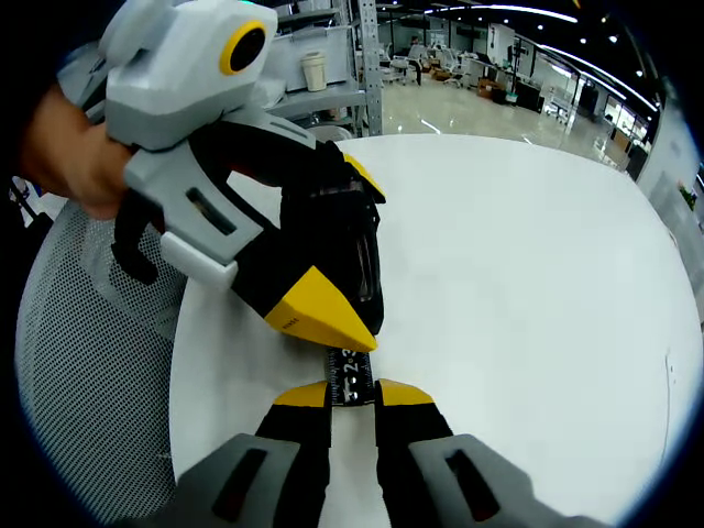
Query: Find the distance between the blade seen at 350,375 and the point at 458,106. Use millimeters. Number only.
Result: 3604
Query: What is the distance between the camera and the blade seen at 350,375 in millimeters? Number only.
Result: 115
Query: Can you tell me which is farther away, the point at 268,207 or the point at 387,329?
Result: point at 268,207
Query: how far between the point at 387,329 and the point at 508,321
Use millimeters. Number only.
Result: 90
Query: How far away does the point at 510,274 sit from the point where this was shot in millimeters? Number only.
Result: 160
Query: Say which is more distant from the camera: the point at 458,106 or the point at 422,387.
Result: point at 458,106
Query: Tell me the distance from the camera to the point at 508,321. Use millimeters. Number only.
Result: 139
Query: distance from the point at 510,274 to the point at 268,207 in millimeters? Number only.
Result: 240
